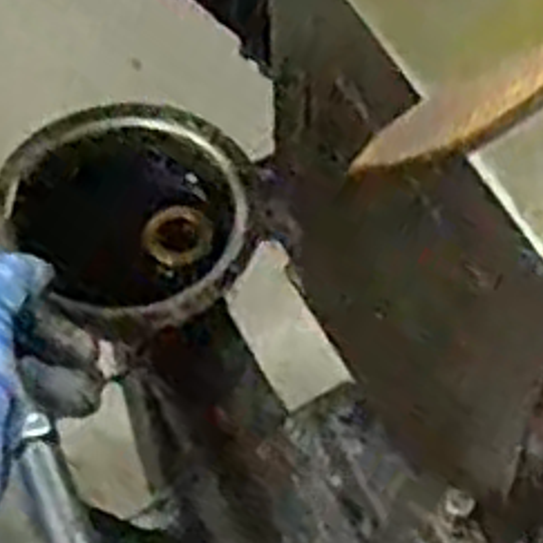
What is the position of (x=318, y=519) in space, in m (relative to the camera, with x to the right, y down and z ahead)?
(0.023, 0.121, 0.641)

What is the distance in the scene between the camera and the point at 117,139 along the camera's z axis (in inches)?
26.66

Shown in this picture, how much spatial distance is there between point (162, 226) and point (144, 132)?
0.160 ft

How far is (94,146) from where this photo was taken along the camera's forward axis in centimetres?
67.7

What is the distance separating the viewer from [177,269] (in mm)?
681

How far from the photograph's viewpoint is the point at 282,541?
2.113 feet

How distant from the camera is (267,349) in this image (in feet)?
2.196

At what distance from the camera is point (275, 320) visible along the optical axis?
668mm

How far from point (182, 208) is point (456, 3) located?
28.8 centimetres

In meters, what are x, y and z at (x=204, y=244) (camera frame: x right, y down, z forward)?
(-0.035, -0.014, 0.683)

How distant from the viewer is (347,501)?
25.09 inches

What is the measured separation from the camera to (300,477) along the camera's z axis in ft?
2.137

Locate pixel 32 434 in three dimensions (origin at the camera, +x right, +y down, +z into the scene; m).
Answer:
(-0.089, 0.061, 0.486)

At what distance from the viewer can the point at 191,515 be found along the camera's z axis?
683mm

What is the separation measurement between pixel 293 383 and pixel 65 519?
0.217 meters
